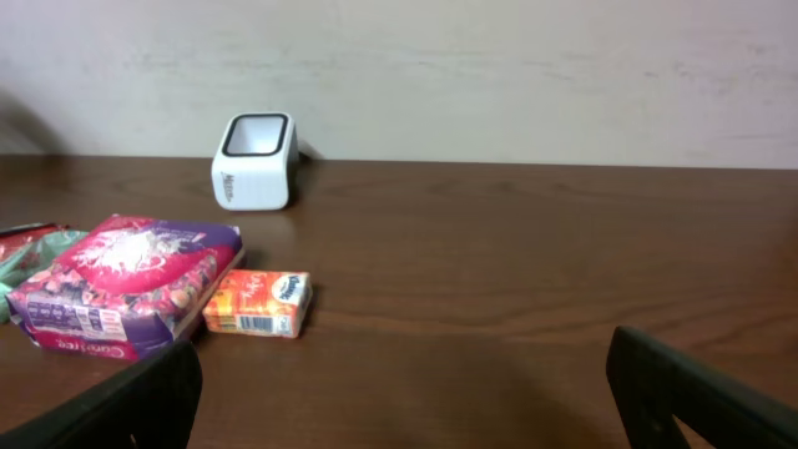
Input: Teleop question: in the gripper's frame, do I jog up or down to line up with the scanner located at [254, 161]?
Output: Down
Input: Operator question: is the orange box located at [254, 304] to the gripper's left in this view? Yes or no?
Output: Yes
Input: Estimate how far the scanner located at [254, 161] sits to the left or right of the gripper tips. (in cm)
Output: Left: 16 centimetres
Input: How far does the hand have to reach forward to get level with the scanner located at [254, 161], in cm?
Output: 38 centimetres
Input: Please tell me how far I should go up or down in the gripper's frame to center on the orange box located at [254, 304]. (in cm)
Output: Down: 11 centimetres
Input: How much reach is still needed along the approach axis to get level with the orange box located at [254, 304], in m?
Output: 0.18 metres
